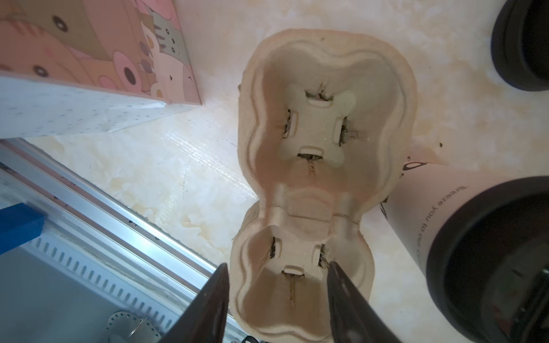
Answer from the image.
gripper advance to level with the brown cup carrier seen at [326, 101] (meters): 0.098
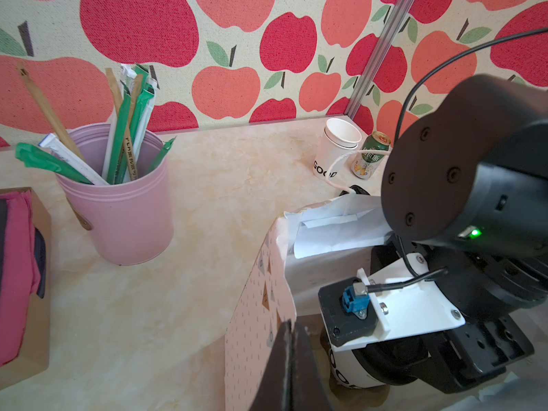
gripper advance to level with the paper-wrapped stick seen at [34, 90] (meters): 0.183
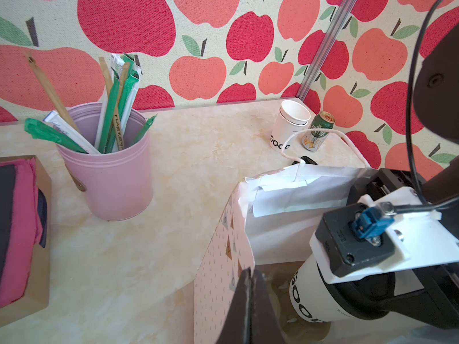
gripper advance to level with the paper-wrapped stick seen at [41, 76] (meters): 0.185
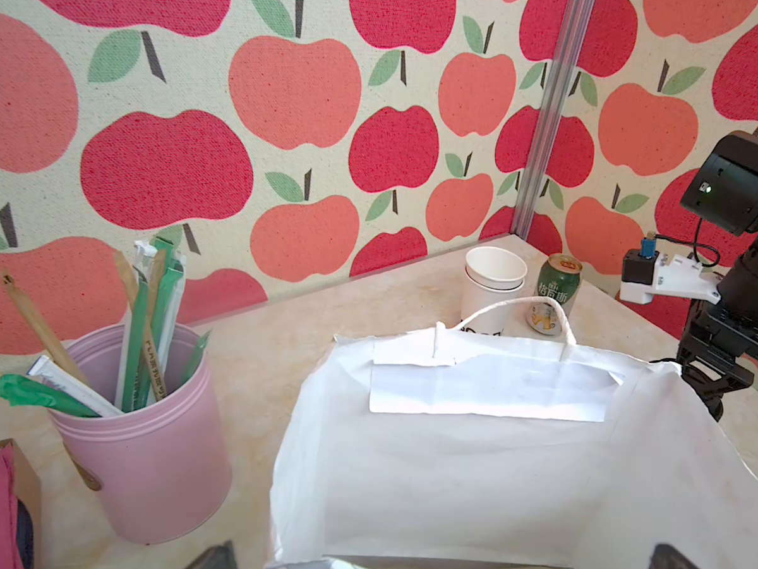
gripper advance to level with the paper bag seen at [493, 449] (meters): 0.159
